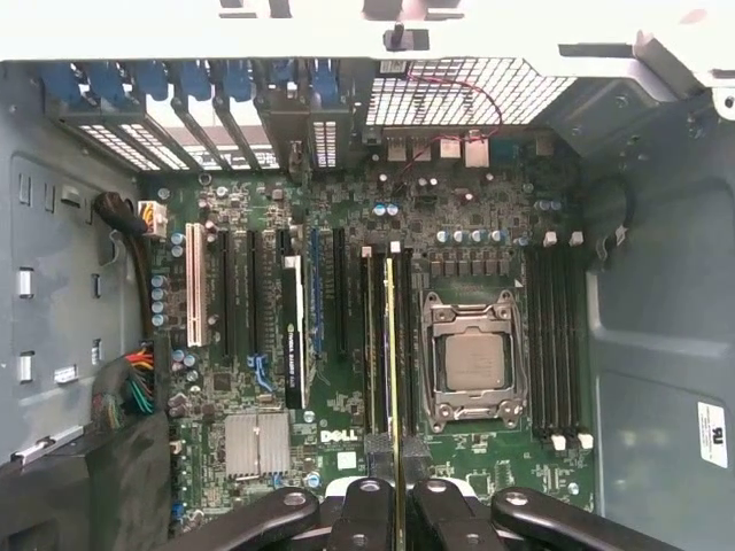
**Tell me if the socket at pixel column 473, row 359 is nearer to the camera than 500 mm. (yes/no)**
Yes

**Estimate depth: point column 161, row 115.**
23.1 cm

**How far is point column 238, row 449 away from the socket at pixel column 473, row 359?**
17.8 cm

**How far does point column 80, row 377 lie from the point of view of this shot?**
24.8 cm

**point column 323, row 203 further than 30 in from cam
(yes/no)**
No

